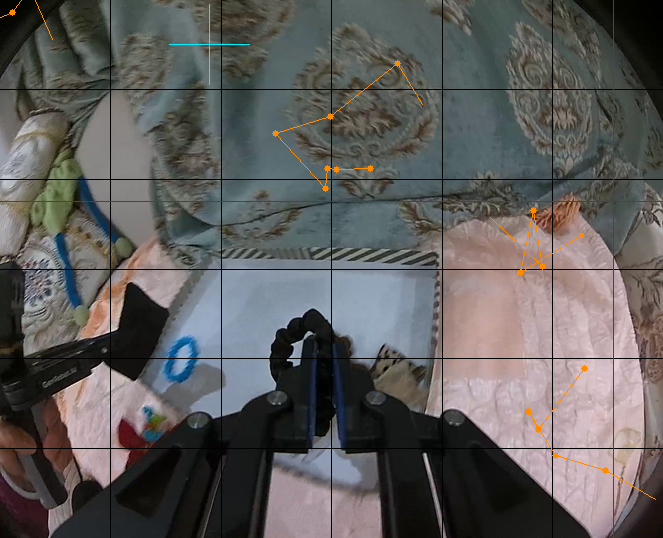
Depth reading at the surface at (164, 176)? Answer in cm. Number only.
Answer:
37.6
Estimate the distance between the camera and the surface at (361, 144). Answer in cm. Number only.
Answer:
30.1
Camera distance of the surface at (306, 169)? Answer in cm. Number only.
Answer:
33.5
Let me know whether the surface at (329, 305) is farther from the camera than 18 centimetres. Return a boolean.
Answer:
true
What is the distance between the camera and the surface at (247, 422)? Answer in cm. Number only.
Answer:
6.6
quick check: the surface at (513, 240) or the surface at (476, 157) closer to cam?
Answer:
surface at (513, 240)
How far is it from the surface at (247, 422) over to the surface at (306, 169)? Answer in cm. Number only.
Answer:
33.7
